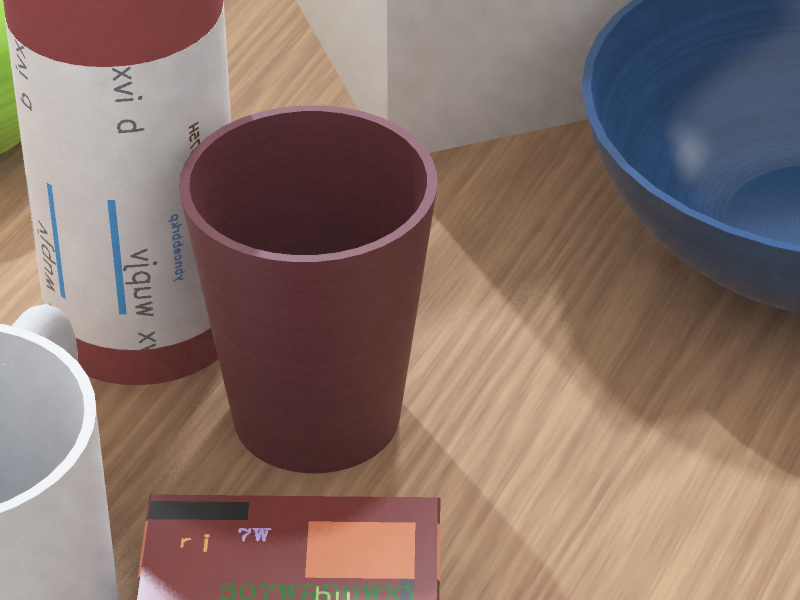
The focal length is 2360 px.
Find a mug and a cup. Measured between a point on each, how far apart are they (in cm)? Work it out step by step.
Mug: pixel (33, 442), depth ≈ 66.9 cm
Cup: pixel (311, 313), depth ≈ 66.8 cm
Offset across the image ≈ 8.7 cm
Depth offset = 66.9 - 66.8 = 0.1 cm
Straight-line distance = sqrt(offset across the image^2 + depth offset^2) = sqrt(8.7^2 + 0.1^2) = 8.7 cm
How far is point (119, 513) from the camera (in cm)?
70.8
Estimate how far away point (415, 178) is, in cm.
69.5
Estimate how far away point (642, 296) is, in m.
0.784
